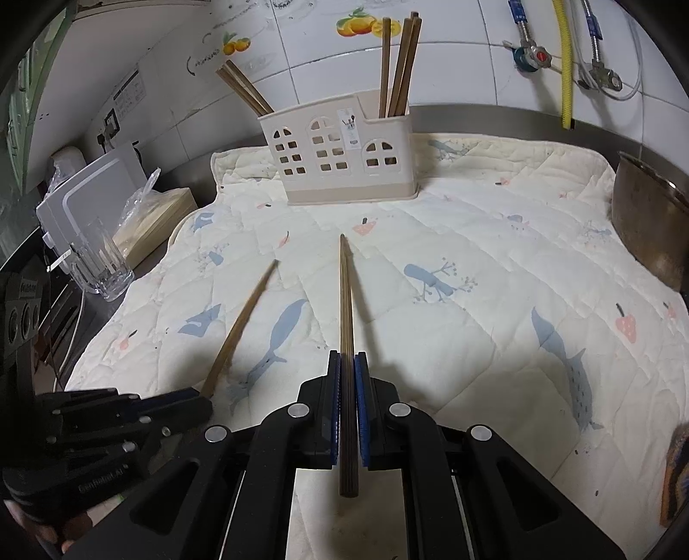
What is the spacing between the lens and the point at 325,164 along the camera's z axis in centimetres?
30.8

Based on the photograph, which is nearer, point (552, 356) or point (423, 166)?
point (552, 356)

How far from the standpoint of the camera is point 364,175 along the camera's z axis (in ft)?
0.997

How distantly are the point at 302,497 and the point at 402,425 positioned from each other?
78mm

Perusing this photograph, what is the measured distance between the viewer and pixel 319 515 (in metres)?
0.093

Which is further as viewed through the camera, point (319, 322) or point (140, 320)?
point (140, 320)

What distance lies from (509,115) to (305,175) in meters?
0.322

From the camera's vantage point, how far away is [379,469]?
6.6cm

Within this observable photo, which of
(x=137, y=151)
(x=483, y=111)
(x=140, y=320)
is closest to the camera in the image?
(x=140, y=320)

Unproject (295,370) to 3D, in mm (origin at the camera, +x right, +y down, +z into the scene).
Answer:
(-31, 49, 162)

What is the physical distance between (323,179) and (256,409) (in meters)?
0.286

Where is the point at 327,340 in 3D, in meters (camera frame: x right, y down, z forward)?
(-0.011, 0.032, 0.175)

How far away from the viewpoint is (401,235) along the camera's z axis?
25.2 cm

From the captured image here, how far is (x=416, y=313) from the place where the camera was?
0.580 feet

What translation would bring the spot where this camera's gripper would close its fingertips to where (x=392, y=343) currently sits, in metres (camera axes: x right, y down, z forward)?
(0.030, -0.005, 0.034)

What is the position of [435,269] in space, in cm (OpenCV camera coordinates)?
(7.3, -1.9, 20.5)

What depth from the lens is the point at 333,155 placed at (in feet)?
0.969

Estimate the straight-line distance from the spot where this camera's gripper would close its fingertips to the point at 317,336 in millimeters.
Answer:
54

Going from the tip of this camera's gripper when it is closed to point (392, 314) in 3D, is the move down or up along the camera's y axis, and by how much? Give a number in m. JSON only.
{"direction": "up", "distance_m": 0.021}

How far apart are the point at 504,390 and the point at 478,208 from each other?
220mm

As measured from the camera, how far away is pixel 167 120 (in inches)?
17.09

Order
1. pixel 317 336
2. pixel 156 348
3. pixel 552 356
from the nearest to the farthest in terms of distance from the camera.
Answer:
pixel 552 356, pixel 317 336, pixel 156 348

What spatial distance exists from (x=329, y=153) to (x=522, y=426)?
0.329 metres

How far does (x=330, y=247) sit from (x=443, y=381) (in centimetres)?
17.1

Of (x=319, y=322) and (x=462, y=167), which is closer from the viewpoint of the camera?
(x=319, y=322)

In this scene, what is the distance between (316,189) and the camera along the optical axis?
1.117 feet

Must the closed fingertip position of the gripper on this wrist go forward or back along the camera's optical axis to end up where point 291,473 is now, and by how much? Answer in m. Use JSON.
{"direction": "back", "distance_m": 0.071}
